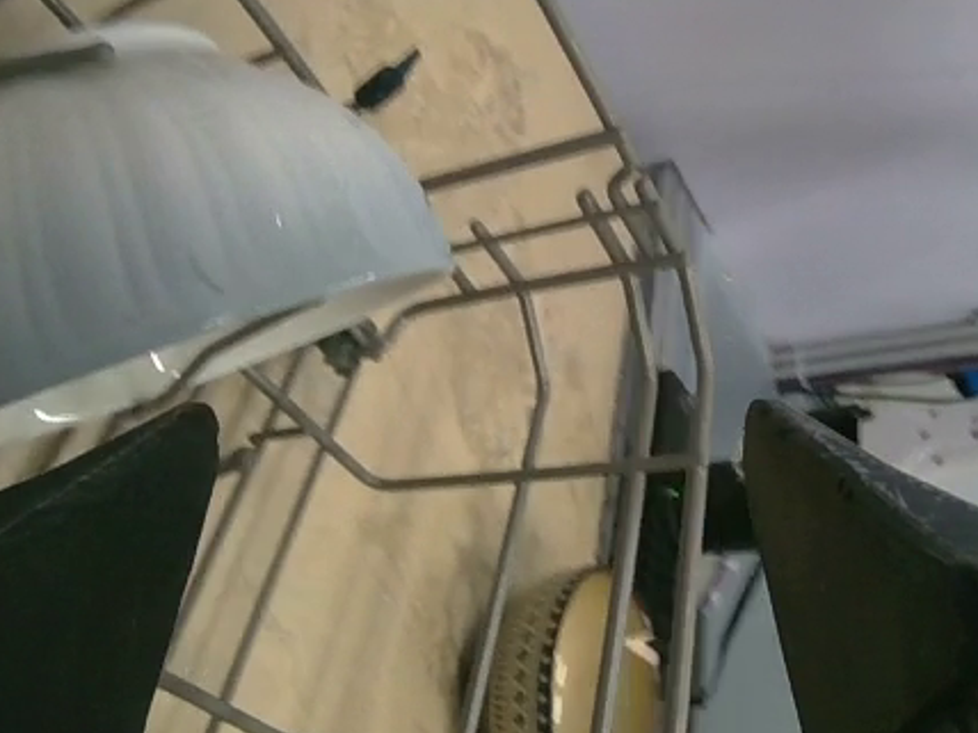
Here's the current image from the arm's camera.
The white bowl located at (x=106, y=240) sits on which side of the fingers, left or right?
Left.
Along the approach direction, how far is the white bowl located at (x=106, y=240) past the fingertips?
Around 1.5 centimetres.
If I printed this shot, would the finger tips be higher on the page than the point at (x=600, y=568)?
Yes.
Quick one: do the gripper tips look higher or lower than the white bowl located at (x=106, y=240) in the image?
Lower.
